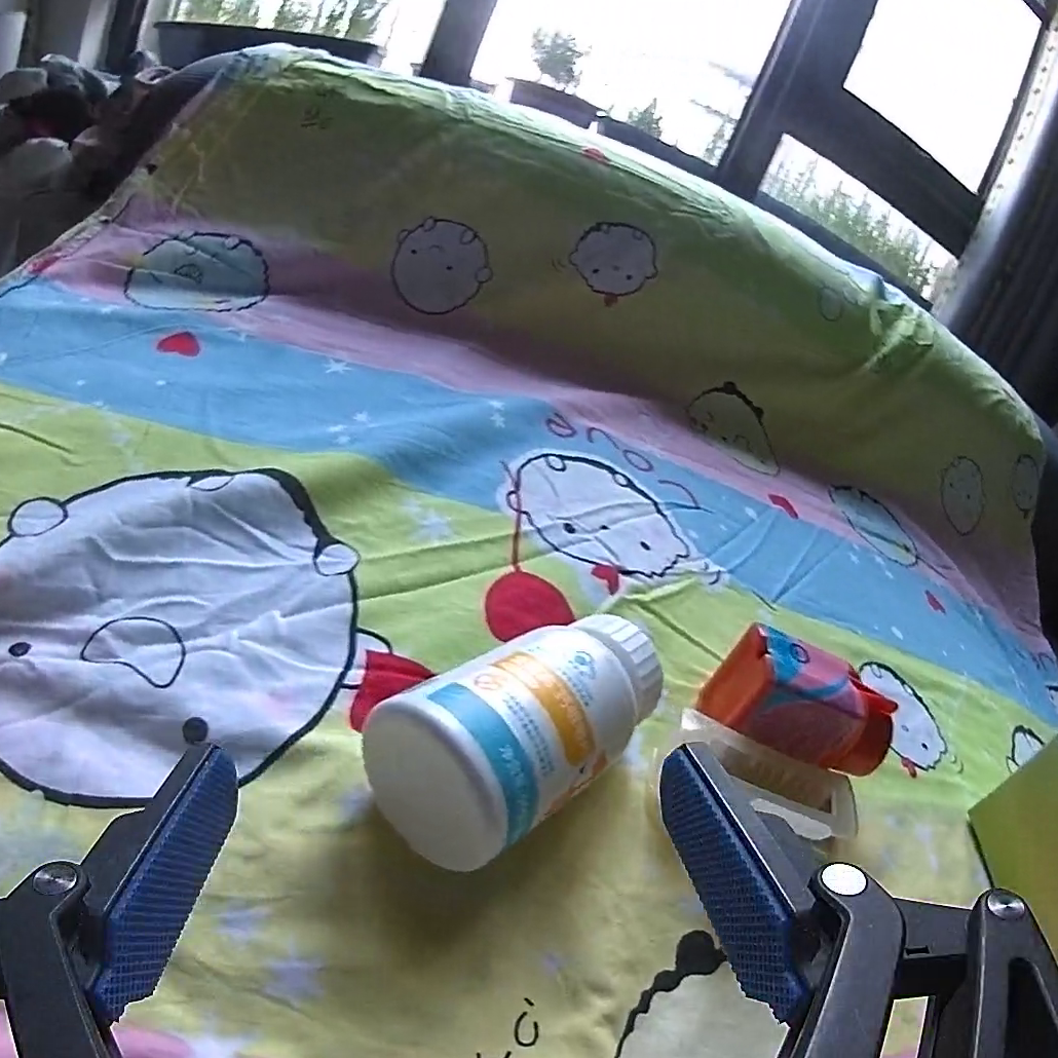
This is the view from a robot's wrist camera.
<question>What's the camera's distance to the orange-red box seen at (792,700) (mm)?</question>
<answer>204 millimeters</answer>
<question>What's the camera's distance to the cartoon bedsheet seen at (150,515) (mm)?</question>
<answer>219 millimeters</answer>
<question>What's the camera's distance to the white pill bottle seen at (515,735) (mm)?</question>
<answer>154 millimeters</answer>
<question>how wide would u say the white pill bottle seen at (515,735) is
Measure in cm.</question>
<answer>4.7 centimeters</answer>
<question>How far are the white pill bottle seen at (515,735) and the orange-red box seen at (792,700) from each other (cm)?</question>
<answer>11.9 centimeters</answer>
